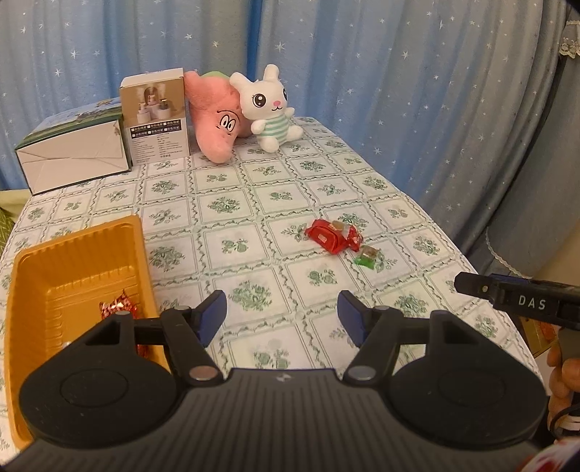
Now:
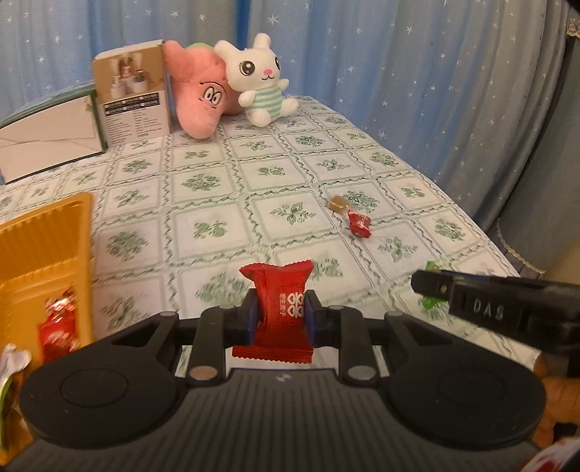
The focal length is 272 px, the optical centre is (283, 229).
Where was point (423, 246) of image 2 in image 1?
[402, 260]
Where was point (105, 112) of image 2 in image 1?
[131, 135]
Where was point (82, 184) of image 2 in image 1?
[115, 201]
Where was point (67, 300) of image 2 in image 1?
[123, 303]
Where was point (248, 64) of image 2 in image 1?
[260, 97]
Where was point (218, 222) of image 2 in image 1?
[240, 240]
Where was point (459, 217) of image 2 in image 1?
[435, 234]
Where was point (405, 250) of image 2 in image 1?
[386, 263]
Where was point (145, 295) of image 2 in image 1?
[188, 297]
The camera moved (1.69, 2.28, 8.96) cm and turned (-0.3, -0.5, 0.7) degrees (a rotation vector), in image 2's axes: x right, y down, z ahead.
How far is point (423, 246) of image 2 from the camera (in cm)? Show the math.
Match in image 1: (402, 260)
Lens distortion: too large to triangulate
Depth by eye ≈ 30.6 cm
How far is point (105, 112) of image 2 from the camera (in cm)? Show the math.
Match in image 1: (131, 135)
Lens distortion: too large to triangulate
Depth by eye ≈ 39.1 cm
